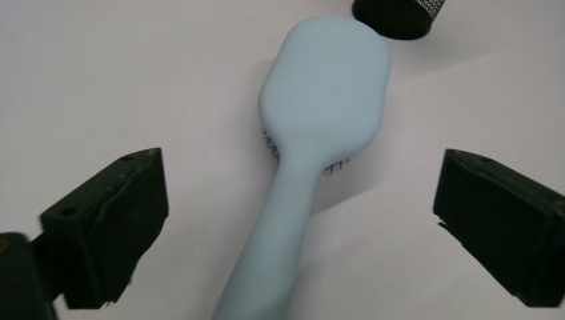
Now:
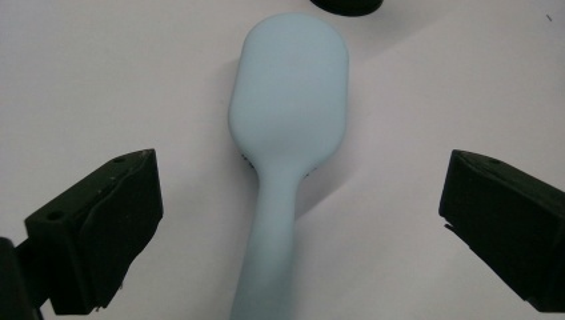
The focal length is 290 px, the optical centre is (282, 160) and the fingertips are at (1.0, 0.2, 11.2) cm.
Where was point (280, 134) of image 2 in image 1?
[310, 119]
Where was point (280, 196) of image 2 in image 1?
[299, 178]
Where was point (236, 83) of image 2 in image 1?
[272, 69]
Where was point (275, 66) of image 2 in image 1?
[313, 57]
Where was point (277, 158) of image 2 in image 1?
[303, 142]
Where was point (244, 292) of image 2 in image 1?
[242, 270]
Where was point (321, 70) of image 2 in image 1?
[362, 67]
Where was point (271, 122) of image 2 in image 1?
[302, 107]
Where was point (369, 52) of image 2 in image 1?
[413, 72]
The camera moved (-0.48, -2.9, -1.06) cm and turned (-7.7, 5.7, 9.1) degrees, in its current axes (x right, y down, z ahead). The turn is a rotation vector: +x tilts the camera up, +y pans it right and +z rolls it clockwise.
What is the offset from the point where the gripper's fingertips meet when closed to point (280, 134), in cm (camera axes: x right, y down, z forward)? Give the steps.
Same point in image 1: (310, 119)
Lens distortion: small
Without the rotation = (310, 119) rotated by (7.7, -5.7, -9.1) degrees = (271, 77)
Parallax in y = 77 - 134 = -57 px
Pixels from centre = 77 - 160 = -83 px
Depth = (focal length · move down - pixels from centre · move ahead) / parallax = (290 · (-2.9) - (-83) · (-1.06)) / (-57) = (-841 - 87.98) / (-57) = -928.98 / (-57) = 16.3 cm
Right of the camera = (x - centre x) · depth / focal length = (280 - 282) · 16.3 / 290 = -0.1 cm
Down from the camera = (y - centre y) · depth / focal length = (134 - 160) · 16.3 / 290 = -1.5 cm
Offset = (right, down, depth) - fingertips = (-0.1, -1.5, 16.3) - (1.0, 0.2, 11.2) = (-1.1, -1.7, 5.1) cm
Between the fingers? no
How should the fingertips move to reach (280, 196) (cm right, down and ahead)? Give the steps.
Same point in image 1: (299, 178)
Lens distortion: small
Without the rotation = (299, 178) rotated by (7.7, -5.7, -9.1) degrees = (270, 138)
Parallax in y = 138 - 196 = -58 px
Pixels from centre = 138 - 160 = -22 px
Depth = (focal length · move down - pixels from centre · move ahead) / parallax = (290 · (-2.9) - (-22) · (-1.06)) / (-58) = (-841 - 23.32) / (-58) = -864.32 / (-58) = 14.9 cm
Right of the camera = (x - centre x) · depth / focal length = (280 - 282) · 14.9 / 290 = -0.1 cm
Down from the camera = (y - centre y) · depth / focal length = (196 - 160) · 14.9 / 290 = 1.8 cm
Offset = (right, down, depth) - fingertips = (-0.1, 1.8, 14.9) - (1.0, 0.2, 11.2) = (-1.1, 1.6, 3.7) cm
Between the fingers? no
